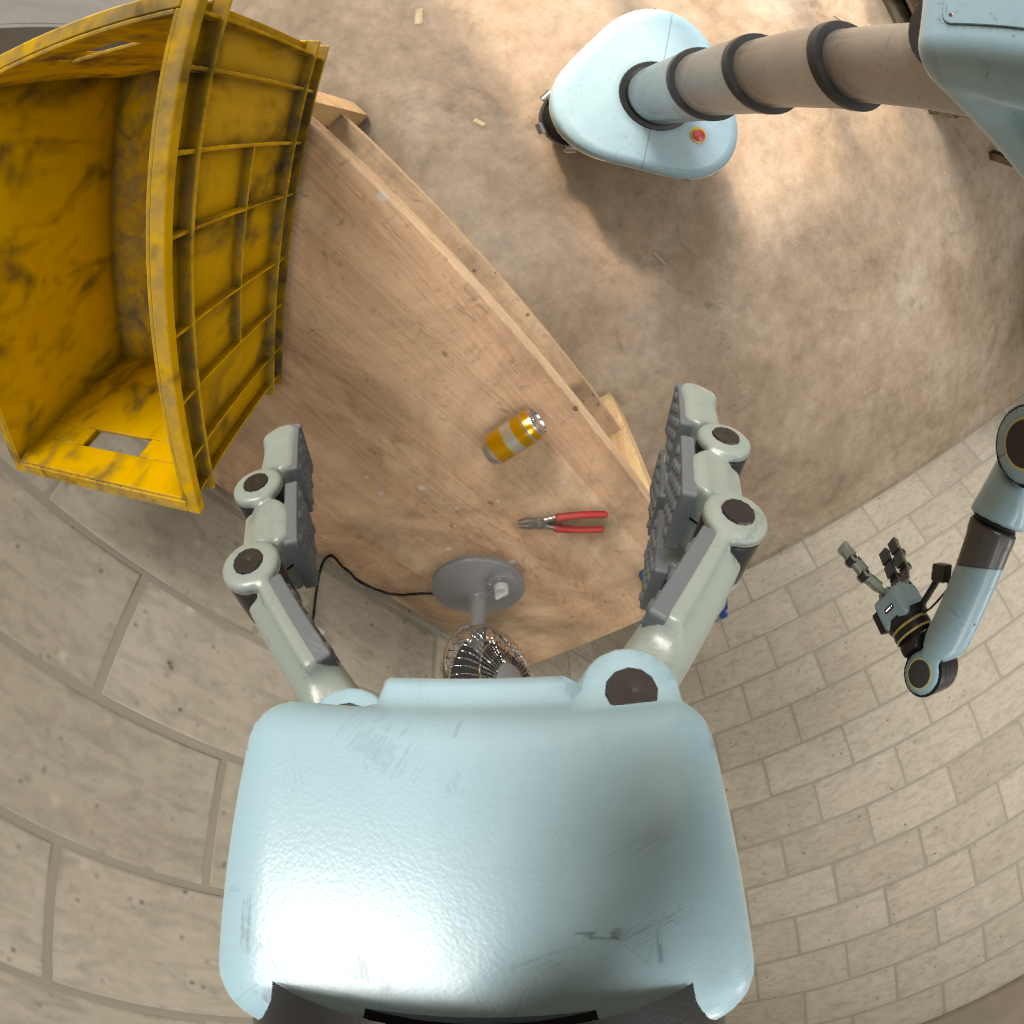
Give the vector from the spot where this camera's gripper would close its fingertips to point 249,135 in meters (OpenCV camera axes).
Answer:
(-0.249, -0.347, 0.137)

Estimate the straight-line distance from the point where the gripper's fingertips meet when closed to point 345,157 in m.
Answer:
0.525

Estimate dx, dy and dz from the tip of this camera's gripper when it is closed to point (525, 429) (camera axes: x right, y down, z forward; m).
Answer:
(0.029, -0.098, 0.518)

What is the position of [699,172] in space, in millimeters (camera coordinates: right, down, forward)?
(490, -887, 878)

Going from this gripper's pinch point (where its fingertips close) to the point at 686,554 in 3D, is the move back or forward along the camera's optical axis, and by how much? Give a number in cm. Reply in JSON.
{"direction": "back", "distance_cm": 6.4}

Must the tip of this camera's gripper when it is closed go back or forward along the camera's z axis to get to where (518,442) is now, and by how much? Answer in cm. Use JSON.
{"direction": "forward", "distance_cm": 53.0}

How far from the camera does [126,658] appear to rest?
0.478 meters

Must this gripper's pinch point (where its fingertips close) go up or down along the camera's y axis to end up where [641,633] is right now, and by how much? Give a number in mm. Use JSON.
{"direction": "down", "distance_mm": 44}

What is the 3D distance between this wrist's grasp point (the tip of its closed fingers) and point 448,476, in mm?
647

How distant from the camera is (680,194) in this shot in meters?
1.123

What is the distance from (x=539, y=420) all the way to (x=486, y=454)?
9.8 cm

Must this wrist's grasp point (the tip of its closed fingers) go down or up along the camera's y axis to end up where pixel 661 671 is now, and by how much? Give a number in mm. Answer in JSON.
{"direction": "down", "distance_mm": 47}

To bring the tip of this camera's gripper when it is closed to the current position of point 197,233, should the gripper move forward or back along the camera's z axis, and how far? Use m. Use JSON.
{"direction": "forward", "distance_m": 0.137}

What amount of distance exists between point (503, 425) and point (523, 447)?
4.6 centimetres

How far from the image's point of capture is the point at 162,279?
24.3cm

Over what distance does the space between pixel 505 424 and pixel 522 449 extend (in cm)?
4.6

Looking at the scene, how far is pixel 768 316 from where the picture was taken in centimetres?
141.6

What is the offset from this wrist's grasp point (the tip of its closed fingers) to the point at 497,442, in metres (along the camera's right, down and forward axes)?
(-0.013, -0.082, 0.537)

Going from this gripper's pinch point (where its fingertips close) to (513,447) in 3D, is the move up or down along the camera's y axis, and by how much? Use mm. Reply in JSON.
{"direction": "up", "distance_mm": 74}

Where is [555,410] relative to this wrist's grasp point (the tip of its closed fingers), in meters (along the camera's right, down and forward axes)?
(0.077, -0.136, 0.552)
